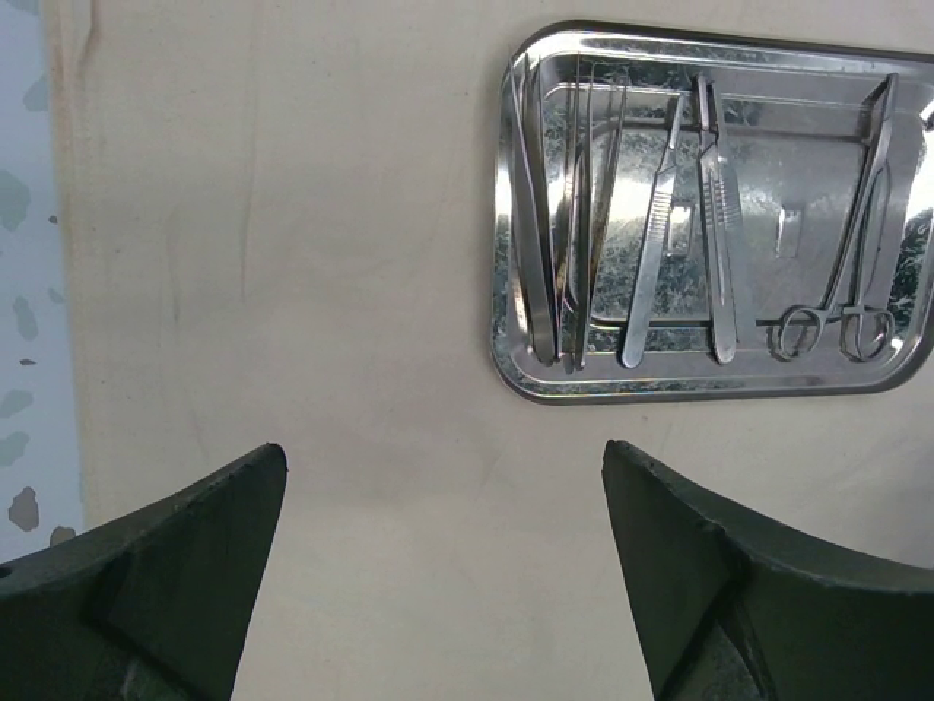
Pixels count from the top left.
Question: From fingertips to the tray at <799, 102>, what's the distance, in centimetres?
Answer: 24.6 centimetres.

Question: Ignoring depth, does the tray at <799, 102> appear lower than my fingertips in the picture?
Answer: No.

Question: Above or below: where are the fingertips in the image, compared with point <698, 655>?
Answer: Above.

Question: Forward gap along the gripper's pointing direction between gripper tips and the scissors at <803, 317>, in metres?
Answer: 0.129 metres.

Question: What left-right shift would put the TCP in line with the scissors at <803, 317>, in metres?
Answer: Right by 0.179 metres.

